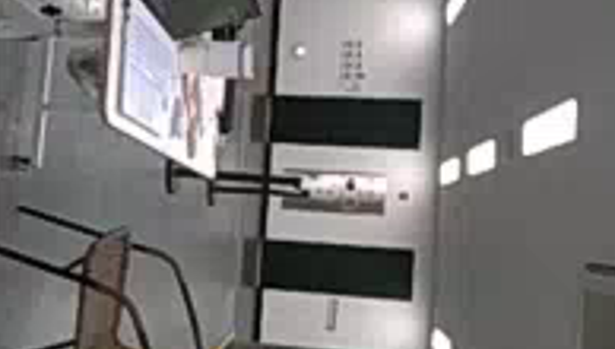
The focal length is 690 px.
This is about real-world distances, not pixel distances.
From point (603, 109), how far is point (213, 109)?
3147 millimetres

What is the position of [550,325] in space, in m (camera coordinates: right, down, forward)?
(1.696, 1.078, 5.277)

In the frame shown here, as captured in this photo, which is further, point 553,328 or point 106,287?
point 553,328

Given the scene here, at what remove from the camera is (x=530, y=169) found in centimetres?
602.2

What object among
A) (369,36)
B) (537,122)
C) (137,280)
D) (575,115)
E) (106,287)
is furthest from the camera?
(369,36)

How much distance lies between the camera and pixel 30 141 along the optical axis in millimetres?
2423

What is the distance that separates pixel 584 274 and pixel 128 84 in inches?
154.74

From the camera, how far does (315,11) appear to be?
28.662 ft

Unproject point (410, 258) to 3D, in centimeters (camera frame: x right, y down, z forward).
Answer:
(128.3, 109.0, 930.1)

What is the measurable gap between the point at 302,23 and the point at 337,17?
17.17 inches

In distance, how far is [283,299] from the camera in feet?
30.711

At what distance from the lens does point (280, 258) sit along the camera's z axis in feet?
30.418

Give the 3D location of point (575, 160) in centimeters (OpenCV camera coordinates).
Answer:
(177.2, -10.0, 499.8)

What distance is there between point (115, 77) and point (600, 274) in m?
3.789

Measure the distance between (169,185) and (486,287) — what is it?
3798mm

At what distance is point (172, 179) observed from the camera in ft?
15.895

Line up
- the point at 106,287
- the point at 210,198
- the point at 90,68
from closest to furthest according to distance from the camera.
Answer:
the point at 90,68
the point at 106,287
the point at 210,198

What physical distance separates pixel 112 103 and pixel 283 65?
7.683 meters

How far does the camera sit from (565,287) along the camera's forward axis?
16.524 feet

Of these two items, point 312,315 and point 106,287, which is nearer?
point 106,287

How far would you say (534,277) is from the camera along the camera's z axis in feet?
18.793

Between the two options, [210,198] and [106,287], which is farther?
[210,198]

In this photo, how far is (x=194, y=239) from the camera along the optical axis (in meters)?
5.820
